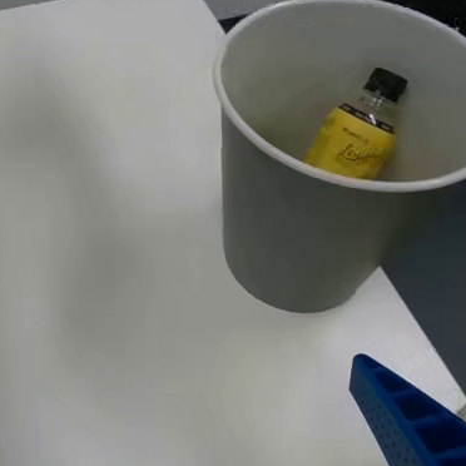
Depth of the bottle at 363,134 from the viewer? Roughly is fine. roughly 41 centimeters
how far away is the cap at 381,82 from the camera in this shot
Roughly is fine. roughly 42 centimeters
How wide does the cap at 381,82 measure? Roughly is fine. roughly 2 centimeters
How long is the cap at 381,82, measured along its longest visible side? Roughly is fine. roughly 3 centimeters
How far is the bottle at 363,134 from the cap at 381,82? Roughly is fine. roughly 5 centimeters
